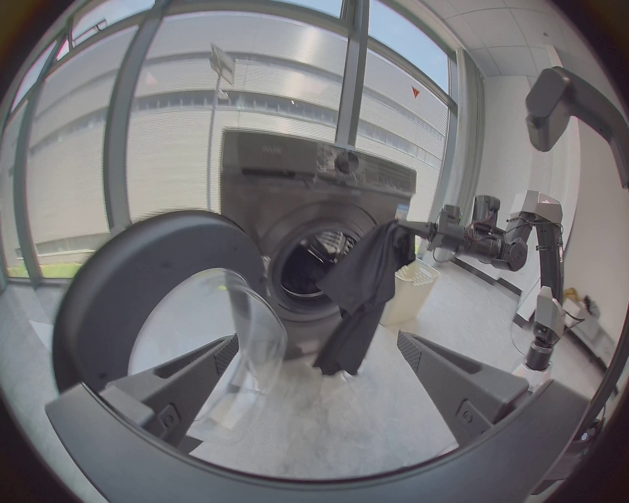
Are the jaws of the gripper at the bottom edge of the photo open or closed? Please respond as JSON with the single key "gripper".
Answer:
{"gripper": "open"}
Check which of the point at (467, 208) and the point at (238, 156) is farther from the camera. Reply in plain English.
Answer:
The point at (467, 208) sits farther back.
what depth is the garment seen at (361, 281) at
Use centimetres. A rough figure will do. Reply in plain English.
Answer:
36 cm.
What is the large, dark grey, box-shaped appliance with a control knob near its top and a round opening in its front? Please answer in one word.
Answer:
Washer
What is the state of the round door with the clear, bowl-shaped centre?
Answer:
Wide open
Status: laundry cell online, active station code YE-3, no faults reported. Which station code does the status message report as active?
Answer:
The active station code is YE-3.
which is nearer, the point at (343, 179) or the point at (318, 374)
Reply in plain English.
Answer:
The point at (343, 179) is closer.
